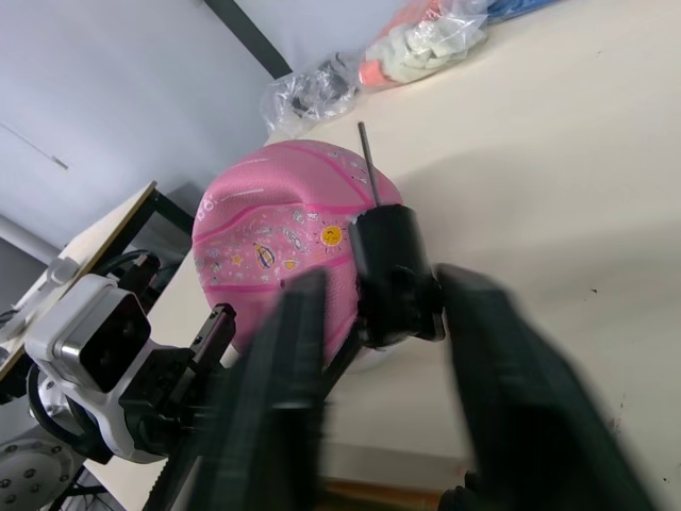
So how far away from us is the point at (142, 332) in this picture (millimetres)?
about 218mm
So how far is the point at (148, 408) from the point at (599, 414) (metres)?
about 0.210m
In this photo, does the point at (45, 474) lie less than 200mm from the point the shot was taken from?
no
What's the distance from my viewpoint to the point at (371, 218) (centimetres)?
about 9.8cm
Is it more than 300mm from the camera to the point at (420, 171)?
yes
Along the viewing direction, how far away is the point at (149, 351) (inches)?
about 9.0in
